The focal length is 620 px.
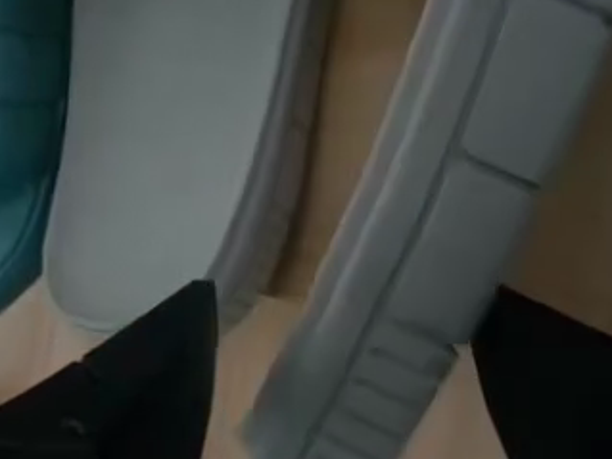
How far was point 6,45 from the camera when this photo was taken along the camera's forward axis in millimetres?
184

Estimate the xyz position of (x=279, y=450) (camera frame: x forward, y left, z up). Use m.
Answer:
(0.108, 0.005, -0.038)

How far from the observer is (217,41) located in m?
0.169

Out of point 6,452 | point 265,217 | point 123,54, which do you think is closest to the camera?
point 6,452

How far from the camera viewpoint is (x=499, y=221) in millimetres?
93

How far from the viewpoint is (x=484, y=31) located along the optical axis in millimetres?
86

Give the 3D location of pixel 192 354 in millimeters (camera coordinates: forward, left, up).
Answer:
(87, 16, -17)

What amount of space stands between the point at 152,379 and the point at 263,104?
9.5cm

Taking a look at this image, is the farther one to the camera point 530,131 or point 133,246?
point 133,246

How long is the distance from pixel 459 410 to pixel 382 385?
213mm

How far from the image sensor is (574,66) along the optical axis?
0.283ft

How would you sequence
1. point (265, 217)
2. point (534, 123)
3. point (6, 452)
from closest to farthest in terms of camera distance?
1. point (6, 452)
2. point (534, 123)
3. point (265, 217)

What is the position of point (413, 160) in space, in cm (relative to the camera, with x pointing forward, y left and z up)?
(9.1, -1.6, 1.0)

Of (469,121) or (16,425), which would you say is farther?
(469,121)

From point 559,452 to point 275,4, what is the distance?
12.3 centimetres

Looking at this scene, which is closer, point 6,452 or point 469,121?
point 6,452

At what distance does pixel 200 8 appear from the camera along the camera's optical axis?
0.175 m

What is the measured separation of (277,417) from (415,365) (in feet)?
0.082

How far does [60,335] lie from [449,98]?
1.288 ft

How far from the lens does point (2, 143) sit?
0.610 feet

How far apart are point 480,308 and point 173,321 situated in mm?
47

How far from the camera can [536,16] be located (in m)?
0.085

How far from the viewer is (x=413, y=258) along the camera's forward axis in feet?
0.314
